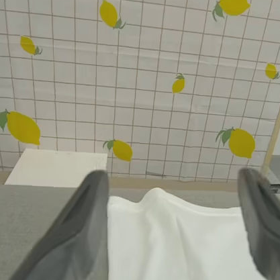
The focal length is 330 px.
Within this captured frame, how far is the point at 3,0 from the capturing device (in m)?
0.743

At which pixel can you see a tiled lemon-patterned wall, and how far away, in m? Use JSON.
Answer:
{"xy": [33, 60], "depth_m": 0.805}

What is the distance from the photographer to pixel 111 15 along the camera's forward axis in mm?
768

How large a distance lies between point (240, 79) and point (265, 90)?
3.04 inches

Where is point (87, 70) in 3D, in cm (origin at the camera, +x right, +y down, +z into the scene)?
(-12.8, -17.0, 82.1)

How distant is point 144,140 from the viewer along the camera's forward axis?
2.991ft

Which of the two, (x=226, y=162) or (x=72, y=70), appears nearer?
(x=72, y=70)

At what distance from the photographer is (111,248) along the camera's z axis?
0.307 meters

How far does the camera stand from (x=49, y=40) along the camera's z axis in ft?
2.576

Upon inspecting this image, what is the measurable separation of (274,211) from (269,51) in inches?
31.90

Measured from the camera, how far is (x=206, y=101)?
2.850 feet

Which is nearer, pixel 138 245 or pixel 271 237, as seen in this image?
pixel 271 237

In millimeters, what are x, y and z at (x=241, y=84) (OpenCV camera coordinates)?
(266, -147, 850)

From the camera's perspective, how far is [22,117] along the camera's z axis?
2.855ft

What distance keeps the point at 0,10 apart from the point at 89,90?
0.257m

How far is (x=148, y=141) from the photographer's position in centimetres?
91.4

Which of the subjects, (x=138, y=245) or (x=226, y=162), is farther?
(x=226, y=162)

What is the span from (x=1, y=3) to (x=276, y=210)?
0.802 metres
